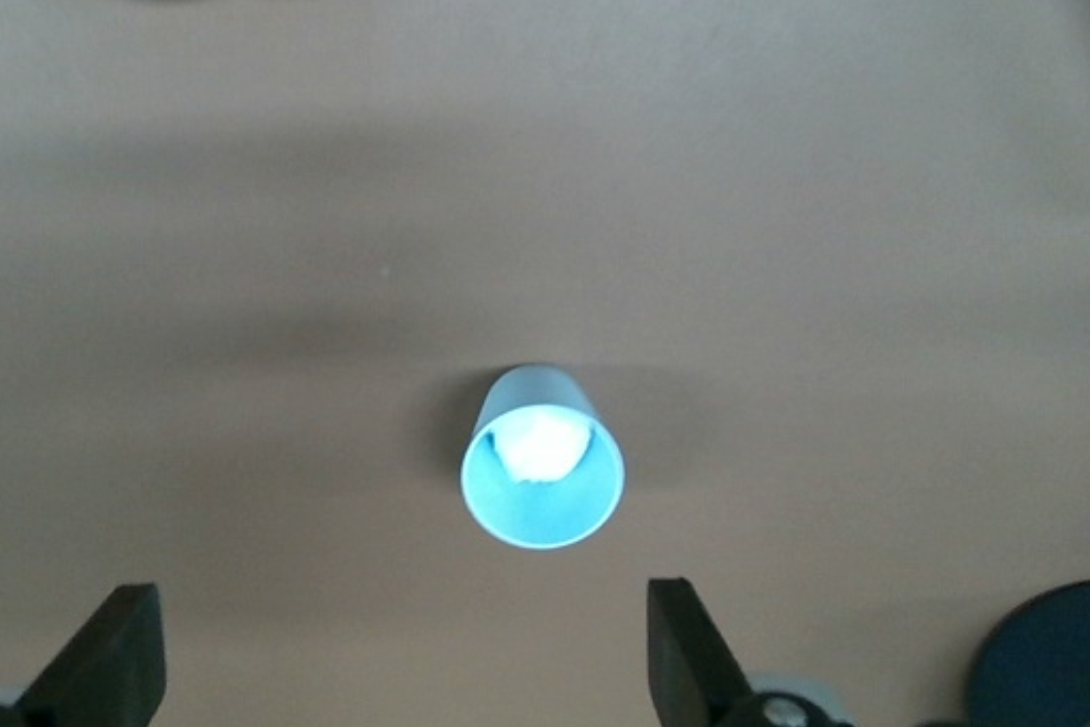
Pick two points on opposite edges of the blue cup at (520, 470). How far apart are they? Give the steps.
Physical size: about 8.3 cm
Endpoints: (467, 503), (598, 422)
Size in the image = sqrt((598 - 467)^2 + (503 - 422)^2) = 154 px
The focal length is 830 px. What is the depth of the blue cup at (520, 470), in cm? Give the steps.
Depth = focal length * physical size / size in the image = 830 * 8.3 / 154 = 44.7 cm
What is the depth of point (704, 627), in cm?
12.9
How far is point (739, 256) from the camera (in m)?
0.440
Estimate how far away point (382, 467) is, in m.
0.485
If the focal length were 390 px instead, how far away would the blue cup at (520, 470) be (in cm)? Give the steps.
Depth = focal length * physical size / size in the image = 390 * 8.3 / 154 = 21.0 cm
